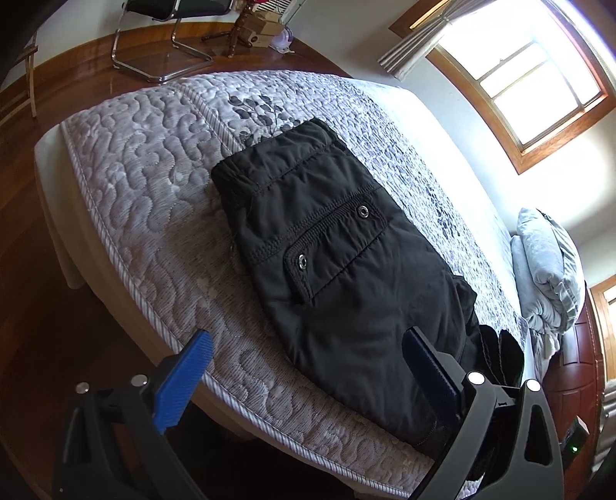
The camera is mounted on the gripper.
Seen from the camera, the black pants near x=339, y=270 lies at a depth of 21 cm.
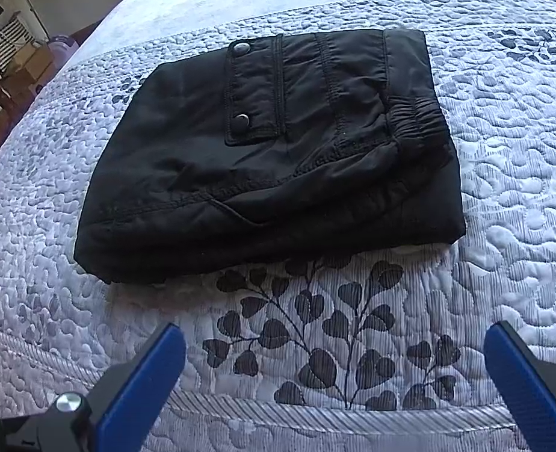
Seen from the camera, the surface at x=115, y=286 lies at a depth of 33 cm.
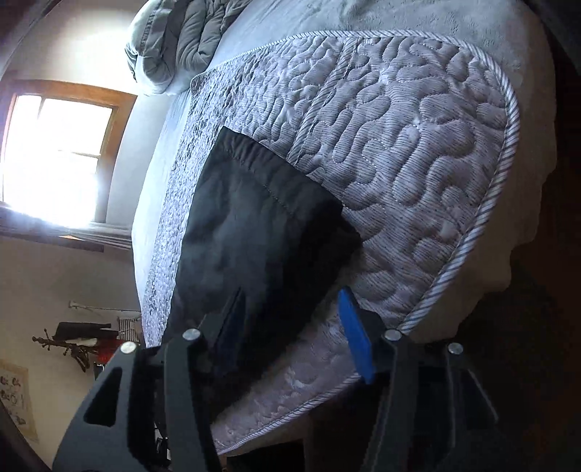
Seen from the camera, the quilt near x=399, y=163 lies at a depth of 12 cm.
